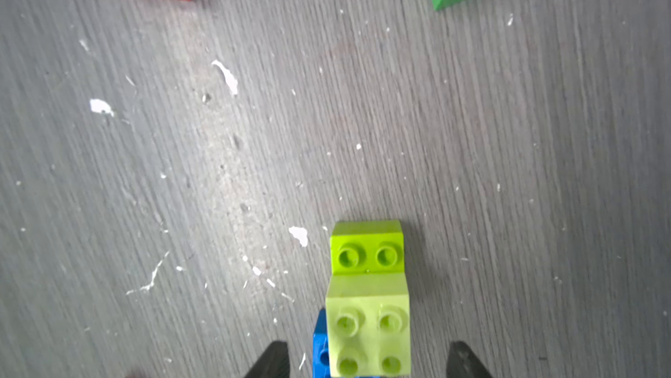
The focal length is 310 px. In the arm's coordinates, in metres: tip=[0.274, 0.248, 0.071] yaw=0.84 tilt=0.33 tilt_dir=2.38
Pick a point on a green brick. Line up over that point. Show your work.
Green brick: pixel (368, 299)
Spot straight below the gripper: (381, 322)
Error right in the image ≈ -0.005 m
Error up in the image ≈ 0.008 m
Image right, in the arm's axes = (cos(yaw), sin(yaw)) = (cos(0.84), sin(0.84)) = (0.667, 0.745)
Image up, in the arm's axes = (-sin(yaw), cos(yaw)) = (-0.745, 0.667)
Move = error right * image right + error up * image up = -0.005 * (0.667, 0.745) + 0.008 * (-0.745, 0.667) = (-0.009, 0.002) m
New position = tip + move = (0.274, 0.248) + (-0.009, 0.002) = (0.265, 0.250) m
Distance to move = sqrt((-0.009)^2 + 0.002^2) = 0.009 m
Already lined up (within 0.02 m)? 0.009 < 0.02, so yes
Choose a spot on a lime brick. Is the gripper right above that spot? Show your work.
Lime brick: pixel (365, 243)
Spot straight below the gripper: (381, 322)
Error right in the image ≈ -0.007 m
Error up in the image ≈ 0.021 m
Image right, in the arm's axes = (cos(yaw), sin(yaw)) = (cos(0.84), sin(0.84)) = (0.667, 0.745)
Image up, in the arm's axes = (-sin(yaw), cos(yaw)) = (-0.745, 0.667)
Move = error right * image right + error up * image up = -0.007 * (0.667, 0.745) + 0.021 * (-0.745, 0.667) = (-0.020, 0.009) m
New position = tip + move = (0.274, 0.248) + (-0.020, 0.009) = (0.254, 0.257) m
Distance to move = sqrt((-0.020)^2 + 0.009^2) = 0.022 m
Lined up (within 0.02 m)? 0.022 >= 0.02, so no
